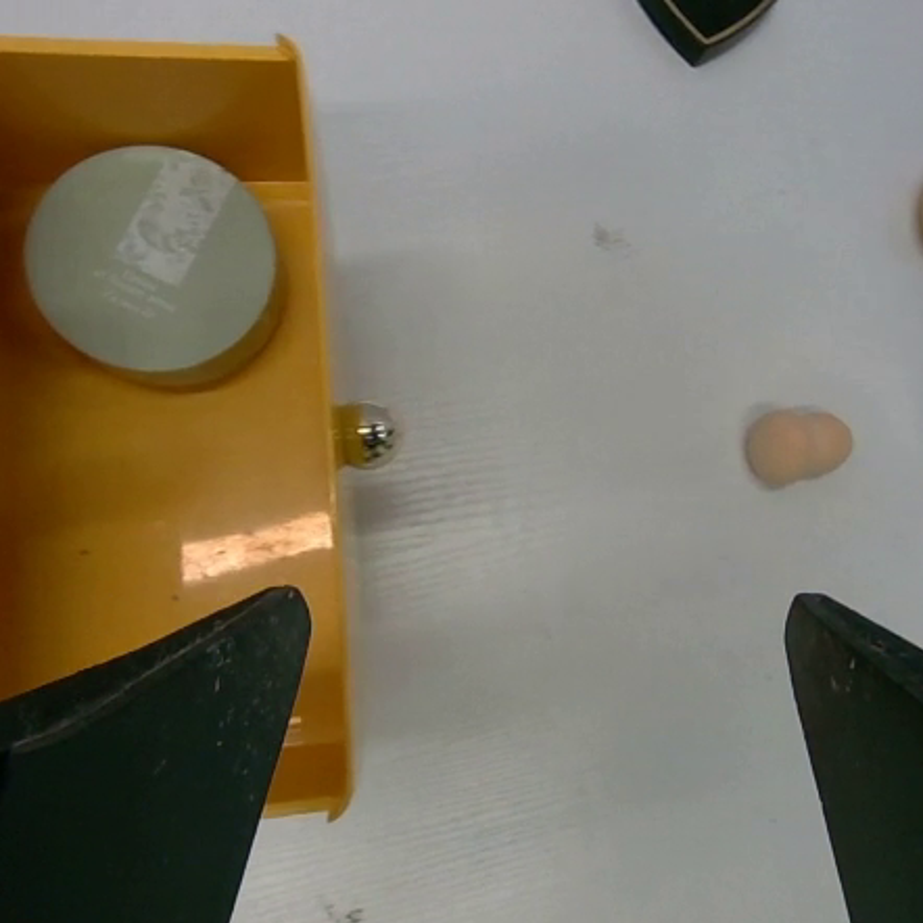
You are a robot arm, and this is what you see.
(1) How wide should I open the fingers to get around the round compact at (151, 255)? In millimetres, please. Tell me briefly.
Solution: Something like 76 millimetres.
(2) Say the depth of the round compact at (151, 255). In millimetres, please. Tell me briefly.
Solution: Roughly 261 millimetres.
